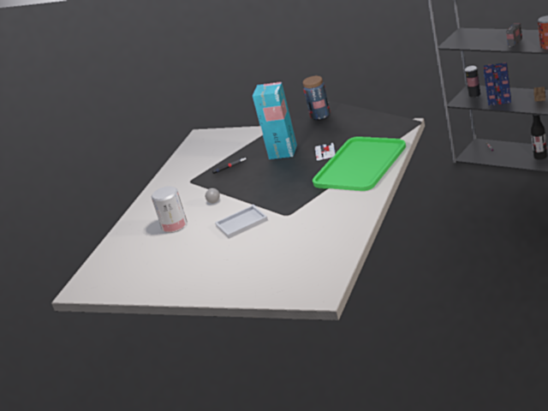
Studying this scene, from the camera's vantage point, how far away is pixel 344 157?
2.904 metres

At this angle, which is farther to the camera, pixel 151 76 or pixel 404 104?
pixel 151 76

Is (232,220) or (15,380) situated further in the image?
(15,380)

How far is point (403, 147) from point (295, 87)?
9.721ft

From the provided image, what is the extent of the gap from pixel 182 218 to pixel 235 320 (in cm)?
126.3

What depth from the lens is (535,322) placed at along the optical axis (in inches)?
139.17

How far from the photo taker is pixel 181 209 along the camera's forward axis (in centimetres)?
275.2

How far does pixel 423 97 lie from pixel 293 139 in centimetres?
241.8

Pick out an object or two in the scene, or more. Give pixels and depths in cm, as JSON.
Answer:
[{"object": "box", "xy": [275, 120], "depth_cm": 293.7}, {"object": "ball", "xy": [212, 195], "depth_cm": 283.0}]

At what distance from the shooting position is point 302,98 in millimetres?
5630

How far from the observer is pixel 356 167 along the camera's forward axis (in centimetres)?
283.9

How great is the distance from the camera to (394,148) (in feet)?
9.464

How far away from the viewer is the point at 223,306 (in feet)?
7.899

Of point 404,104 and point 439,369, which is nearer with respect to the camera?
point 439,369

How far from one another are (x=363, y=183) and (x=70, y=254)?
2302mm

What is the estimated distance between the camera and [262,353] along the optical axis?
3.736m

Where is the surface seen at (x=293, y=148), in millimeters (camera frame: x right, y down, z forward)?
(57, -169, 3002)

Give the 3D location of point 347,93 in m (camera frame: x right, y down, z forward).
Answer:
(0.402, -0.614, 5.544)
